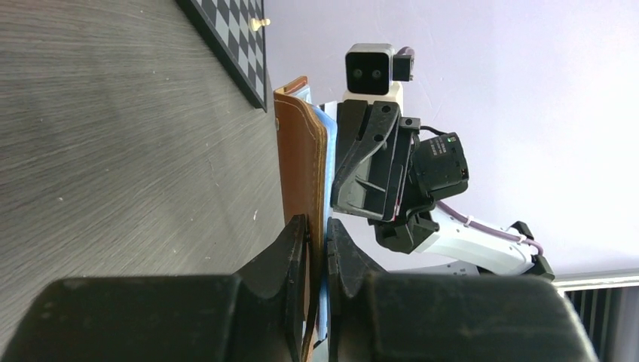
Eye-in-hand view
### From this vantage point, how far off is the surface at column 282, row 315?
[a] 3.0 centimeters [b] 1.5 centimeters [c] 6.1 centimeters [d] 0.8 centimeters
c

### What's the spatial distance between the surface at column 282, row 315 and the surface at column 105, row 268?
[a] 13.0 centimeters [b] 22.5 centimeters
b

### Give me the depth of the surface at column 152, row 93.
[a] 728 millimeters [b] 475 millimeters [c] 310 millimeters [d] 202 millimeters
c

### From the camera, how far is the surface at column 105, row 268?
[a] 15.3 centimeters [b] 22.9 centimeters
b

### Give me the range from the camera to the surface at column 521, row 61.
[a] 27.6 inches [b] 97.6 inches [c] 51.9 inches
a

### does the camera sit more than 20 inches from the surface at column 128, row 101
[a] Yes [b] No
b

